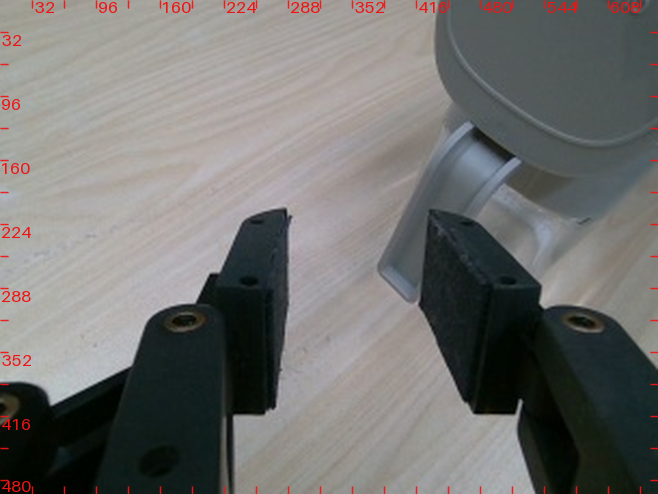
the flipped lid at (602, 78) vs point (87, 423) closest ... point (87, 423)
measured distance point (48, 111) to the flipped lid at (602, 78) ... 26.1 centimeters
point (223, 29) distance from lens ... 32.7 centimeters
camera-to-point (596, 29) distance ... 11.3 centimeters
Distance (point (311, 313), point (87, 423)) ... 14.1 centimeters
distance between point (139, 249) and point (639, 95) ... 19.1 centimeters
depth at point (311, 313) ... 20.5 centimeters
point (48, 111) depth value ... 25.2 centimeters
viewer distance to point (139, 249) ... 21.0 centimeters
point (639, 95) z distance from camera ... 11.2 centimeters
